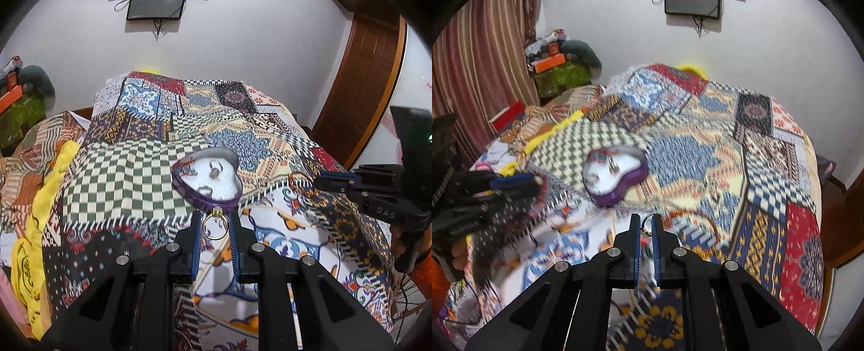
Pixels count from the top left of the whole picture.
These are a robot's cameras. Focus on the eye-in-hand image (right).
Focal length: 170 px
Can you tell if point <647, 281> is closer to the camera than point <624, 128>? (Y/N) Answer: Y
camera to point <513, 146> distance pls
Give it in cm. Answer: Roughly 61.2 centimeters from the viewpoint.
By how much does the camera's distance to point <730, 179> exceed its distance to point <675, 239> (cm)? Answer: Point <730, 179> is farther by 11.4 centimeters.
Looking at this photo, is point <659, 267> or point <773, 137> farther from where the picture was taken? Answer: I'd go with point <773, 137>.
